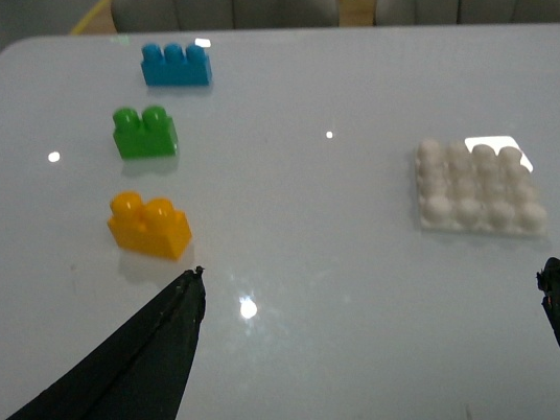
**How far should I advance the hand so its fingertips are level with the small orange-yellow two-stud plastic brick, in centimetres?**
Close to 22.0 cm.

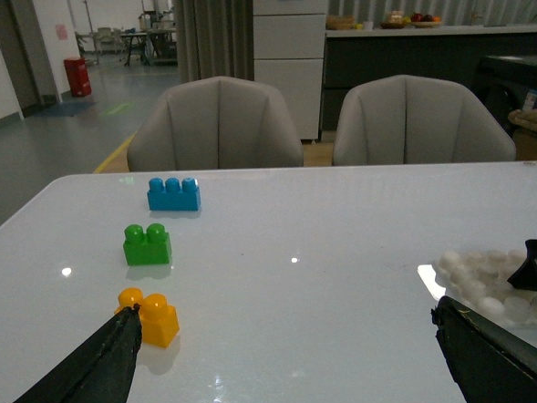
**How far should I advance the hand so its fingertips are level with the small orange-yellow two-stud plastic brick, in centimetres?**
Close to 21.5 cm.

